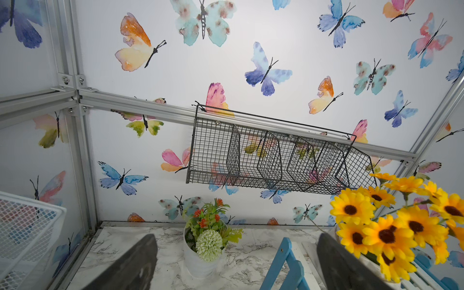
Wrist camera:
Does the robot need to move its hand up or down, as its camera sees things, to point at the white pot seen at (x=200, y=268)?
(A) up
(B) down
B
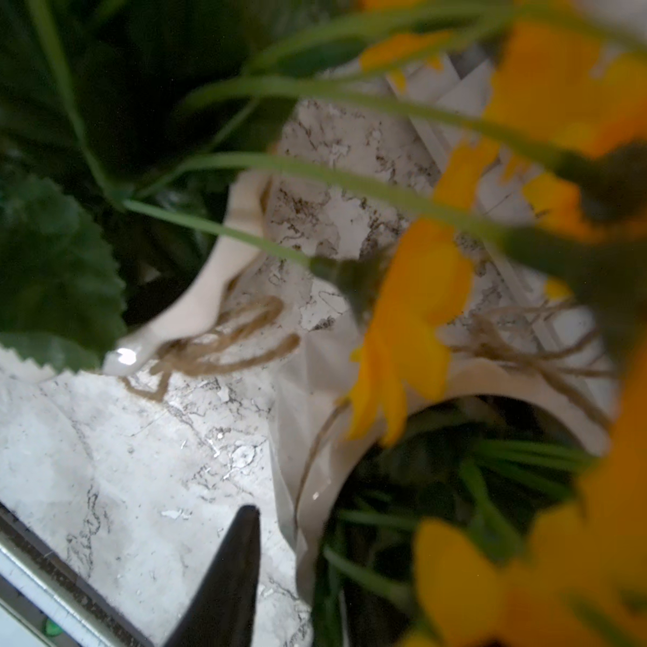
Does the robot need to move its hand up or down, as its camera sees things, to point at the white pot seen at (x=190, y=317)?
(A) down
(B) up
B
